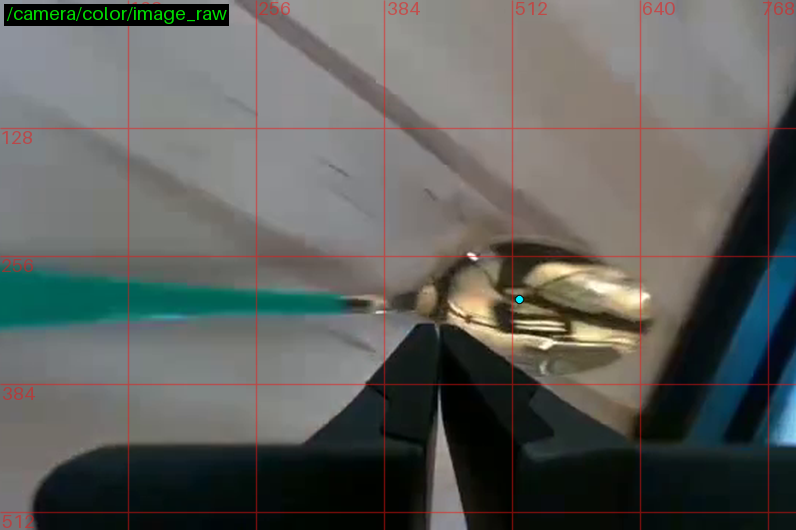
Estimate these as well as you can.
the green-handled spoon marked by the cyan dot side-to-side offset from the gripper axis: Right: 2.7 centimeters.
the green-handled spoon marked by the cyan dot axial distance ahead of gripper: 4.4 centimeters.
